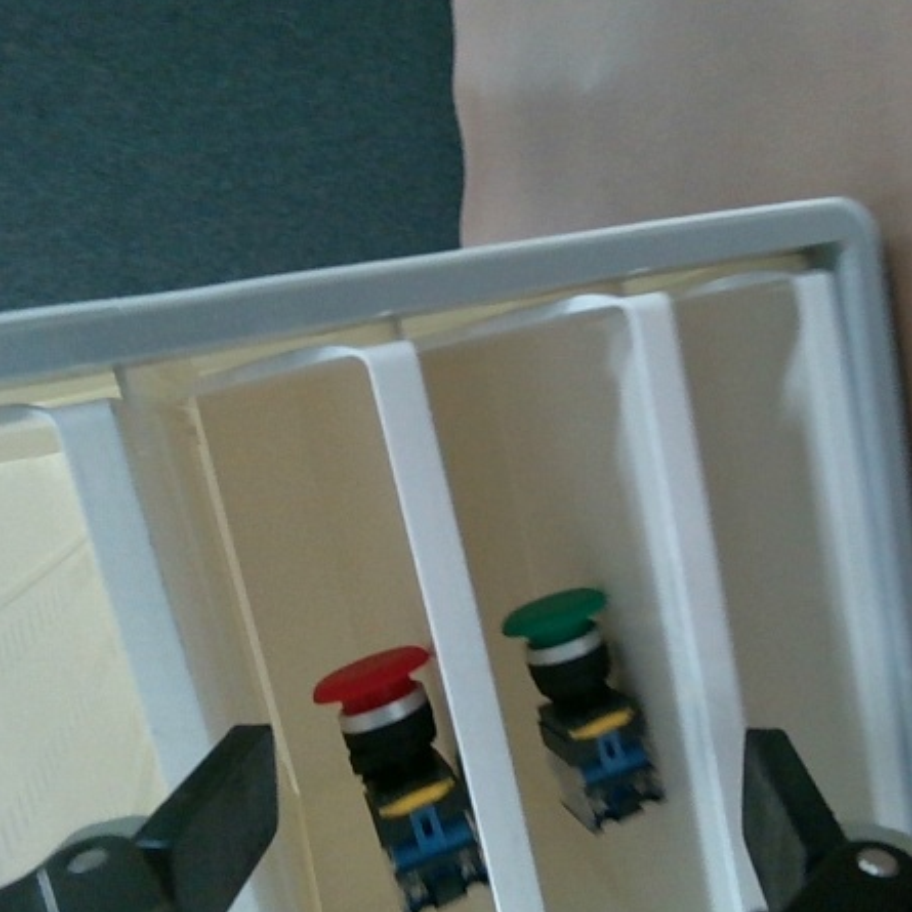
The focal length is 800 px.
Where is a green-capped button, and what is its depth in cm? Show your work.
Location: (556, 617)
Opposite edges: (508, 635), (605, 603)
Size in pixels = √((605 - 508)² + (635 - 603)²) = 102 px
Physical size ≈ 3.6 cm
Depth = focal length · physical size / size in pixels = 800 · 3.6 / 102 = 28.2 cm
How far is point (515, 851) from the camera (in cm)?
20.8
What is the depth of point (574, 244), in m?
0.202
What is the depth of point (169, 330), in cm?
16.9
